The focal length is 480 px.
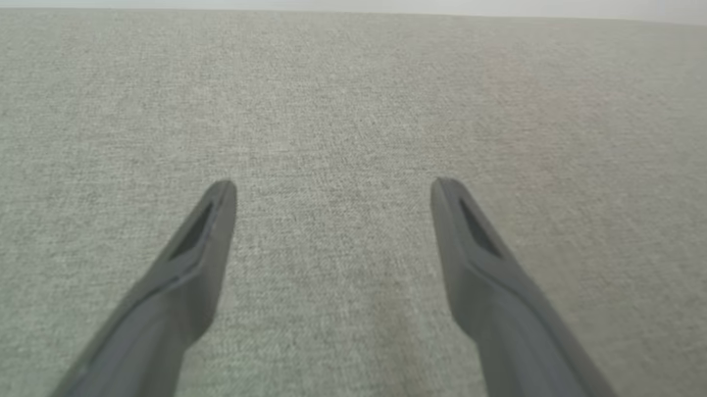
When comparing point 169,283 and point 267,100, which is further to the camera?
point 267,100

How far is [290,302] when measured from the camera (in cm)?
12.6

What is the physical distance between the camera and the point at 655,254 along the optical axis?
0.523 ft

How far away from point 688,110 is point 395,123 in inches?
6.36

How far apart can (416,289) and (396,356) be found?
0.071 ft

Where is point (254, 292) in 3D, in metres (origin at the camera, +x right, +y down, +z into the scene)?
(-0.026, 0.025, 0.127)

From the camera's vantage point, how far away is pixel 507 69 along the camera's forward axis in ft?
0.848

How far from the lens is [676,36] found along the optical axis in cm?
35.9

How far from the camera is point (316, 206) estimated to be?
0.503 feet

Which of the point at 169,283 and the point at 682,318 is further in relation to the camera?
the point at 682,318

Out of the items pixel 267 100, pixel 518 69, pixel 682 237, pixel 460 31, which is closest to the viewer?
pixel 682 237

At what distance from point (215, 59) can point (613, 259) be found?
18.9cm

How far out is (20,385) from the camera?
0.101 meters

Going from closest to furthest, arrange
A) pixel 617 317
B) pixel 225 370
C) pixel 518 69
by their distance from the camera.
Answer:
pixel 225 370, pixel 617 317, pixel 518 69

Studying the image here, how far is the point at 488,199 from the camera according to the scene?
168 millimetres

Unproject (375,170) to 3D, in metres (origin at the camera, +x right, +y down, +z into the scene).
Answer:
(0.008, -0.010, 0.171)

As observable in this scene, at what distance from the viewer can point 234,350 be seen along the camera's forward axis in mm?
115

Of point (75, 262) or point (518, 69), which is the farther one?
point (518, 69)

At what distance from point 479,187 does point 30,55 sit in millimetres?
214

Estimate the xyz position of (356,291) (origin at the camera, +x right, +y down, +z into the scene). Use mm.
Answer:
(1, 25, 132)

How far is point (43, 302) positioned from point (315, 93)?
13.4 centimetres

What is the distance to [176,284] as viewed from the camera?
0.077 m

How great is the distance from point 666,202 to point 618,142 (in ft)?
0.125
